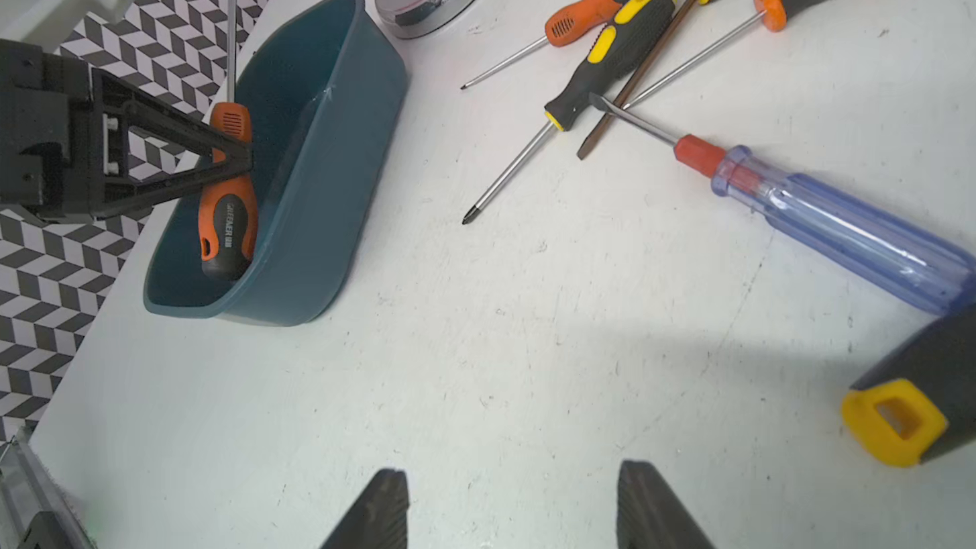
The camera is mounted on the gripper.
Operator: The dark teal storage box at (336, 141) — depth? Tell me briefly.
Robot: Depth: 28.6 cm.
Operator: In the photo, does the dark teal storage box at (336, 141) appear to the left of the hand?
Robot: Yes
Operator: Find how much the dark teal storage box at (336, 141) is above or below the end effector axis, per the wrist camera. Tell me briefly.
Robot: Roughly 0.2 cm up.
